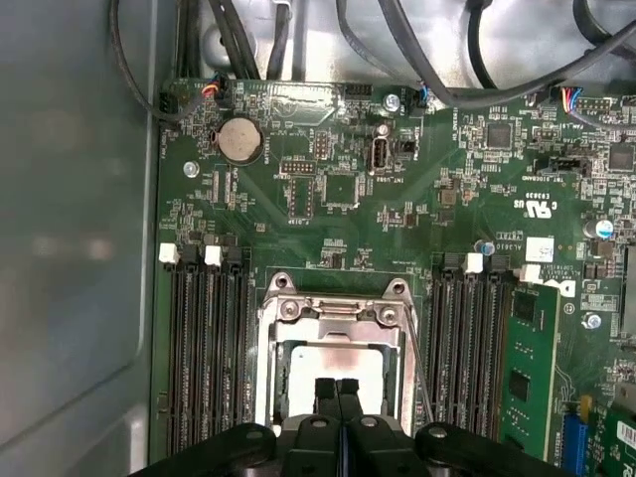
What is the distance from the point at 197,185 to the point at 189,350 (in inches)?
3.15

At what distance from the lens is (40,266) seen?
11.9 centimetres

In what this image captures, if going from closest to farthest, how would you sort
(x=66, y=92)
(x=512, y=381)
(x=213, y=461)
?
(x=213, y=461), (x=66, y=92), (x=512, y=381)

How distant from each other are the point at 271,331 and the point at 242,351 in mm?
18

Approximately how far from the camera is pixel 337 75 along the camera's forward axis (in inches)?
7.87

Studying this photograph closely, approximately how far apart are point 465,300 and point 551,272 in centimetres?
4.4

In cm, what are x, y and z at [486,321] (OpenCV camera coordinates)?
(8.0, 3.7, 18.5)

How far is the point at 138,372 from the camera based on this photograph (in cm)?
18.3

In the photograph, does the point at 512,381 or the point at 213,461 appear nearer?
the point at 213,461

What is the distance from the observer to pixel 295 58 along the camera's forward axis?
0.663ft

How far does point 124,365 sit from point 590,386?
217 mm

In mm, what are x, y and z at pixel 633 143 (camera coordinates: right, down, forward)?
(150, -47, 184)

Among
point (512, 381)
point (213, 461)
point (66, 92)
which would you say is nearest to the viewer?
point (213, 461)

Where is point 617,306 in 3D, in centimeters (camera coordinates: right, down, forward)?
(14.4, 3.0, 18.6)

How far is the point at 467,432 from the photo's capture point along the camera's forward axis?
0.343ft

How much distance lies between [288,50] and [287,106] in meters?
0.037

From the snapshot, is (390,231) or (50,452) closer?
(50,452)

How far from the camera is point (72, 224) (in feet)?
0.435

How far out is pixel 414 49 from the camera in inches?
5.58

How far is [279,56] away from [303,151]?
0.180 ft

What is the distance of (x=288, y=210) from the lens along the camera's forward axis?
0.621ft

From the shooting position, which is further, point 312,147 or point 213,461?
point 312,147

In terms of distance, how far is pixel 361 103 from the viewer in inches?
7.38
